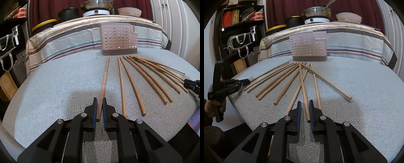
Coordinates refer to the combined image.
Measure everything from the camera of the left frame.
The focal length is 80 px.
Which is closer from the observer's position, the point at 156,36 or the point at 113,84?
the point at 113,84

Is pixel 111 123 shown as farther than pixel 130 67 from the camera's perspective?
No

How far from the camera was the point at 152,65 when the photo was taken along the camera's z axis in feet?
0.69

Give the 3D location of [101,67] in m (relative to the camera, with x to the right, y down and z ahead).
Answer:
(0.004, -0.042, 0.236)

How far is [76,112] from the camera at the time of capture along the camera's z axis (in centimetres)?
11.7

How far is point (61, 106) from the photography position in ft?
0.42

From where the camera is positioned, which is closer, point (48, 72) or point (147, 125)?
point (147, 125)

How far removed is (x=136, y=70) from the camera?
20.3cm

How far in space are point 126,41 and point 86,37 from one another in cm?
27.9

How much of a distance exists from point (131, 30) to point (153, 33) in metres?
0.38

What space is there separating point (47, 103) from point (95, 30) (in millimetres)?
485

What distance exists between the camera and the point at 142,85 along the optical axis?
0.15 meters

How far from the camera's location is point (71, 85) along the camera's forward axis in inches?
6.97

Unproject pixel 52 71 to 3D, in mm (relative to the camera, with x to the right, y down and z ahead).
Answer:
(-188, -39, 261)

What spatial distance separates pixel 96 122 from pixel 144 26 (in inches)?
26.48

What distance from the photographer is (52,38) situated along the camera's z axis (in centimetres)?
41.0

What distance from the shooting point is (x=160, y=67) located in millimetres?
186
